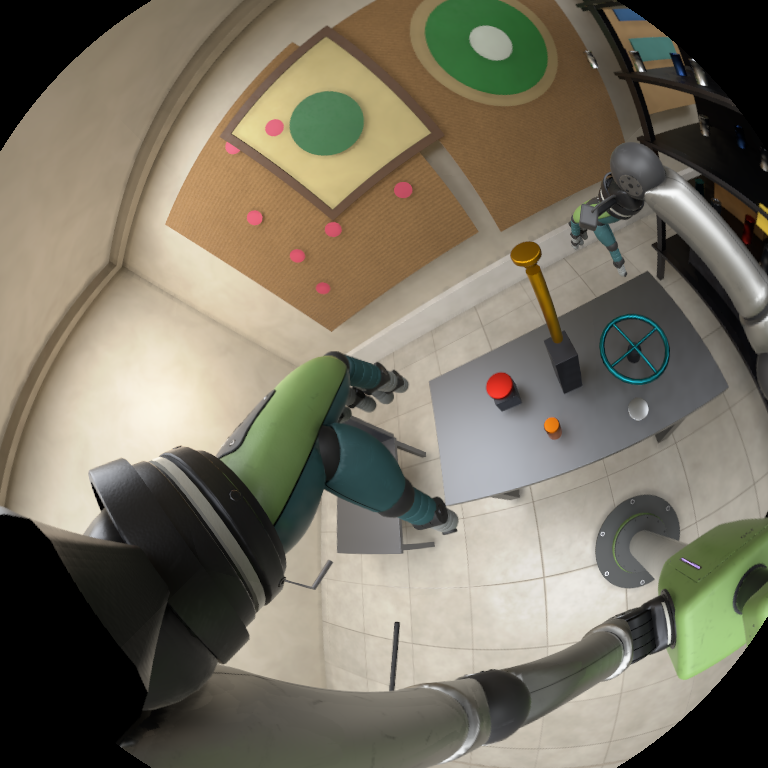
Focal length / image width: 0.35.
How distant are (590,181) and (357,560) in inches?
144.69

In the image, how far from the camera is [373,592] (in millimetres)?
1796

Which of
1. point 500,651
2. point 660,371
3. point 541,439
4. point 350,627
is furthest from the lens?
point 350,627

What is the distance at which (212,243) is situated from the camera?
1.609 m

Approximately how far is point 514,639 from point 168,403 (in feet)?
10.237

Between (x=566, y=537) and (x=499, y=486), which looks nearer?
(x=499, y=486)

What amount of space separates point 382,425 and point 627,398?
211.9 centimetres

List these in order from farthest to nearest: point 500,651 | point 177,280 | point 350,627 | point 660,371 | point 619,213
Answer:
point 177,280
point 350,627
point 500,651
point 660,371
point 619,213

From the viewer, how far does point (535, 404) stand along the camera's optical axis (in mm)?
901

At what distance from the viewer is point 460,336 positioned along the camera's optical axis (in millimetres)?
2368

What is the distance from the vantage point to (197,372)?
214.3cm

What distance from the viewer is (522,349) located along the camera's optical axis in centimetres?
102.6

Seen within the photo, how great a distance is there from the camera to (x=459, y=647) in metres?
1.159

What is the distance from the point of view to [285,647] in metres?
1.509

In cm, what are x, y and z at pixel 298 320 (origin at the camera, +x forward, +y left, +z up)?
(261.7, 87.3, 64.8)

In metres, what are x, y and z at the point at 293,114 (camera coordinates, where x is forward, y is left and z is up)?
(0.937, 0.521, 1.552)

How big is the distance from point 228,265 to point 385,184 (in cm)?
152.2

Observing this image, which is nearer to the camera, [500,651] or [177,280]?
[500,651]

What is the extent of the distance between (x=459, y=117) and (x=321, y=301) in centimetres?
179.8

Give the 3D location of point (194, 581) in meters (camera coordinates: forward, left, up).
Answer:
(0.034, 0.038, -0.039)

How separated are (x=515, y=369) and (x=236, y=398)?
2438 millimetres

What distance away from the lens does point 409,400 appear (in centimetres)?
247.0

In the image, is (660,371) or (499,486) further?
(499,486)
